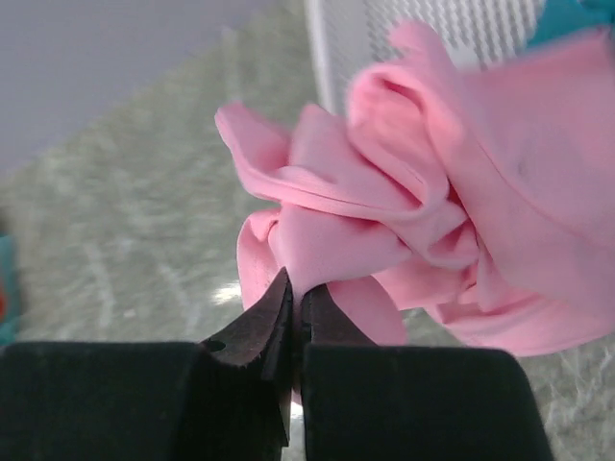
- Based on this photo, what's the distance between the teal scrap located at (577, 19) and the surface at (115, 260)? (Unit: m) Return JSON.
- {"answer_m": 0.560}
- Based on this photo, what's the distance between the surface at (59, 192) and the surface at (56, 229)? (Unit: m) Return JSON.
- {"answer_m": 0.056}
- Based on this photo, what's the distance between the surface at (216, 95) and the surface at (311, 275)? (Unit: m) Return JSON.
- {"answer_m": 0.405}
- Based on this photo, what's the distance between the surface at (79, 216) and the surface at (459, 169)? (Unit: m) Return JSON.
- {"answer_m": 0.566}
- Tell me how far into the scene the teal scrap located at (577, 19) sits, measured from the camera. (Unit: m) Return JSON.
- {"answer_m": 0.239}
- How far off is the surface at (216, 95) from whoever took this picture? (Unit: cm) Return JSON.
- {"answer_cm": 46.8}
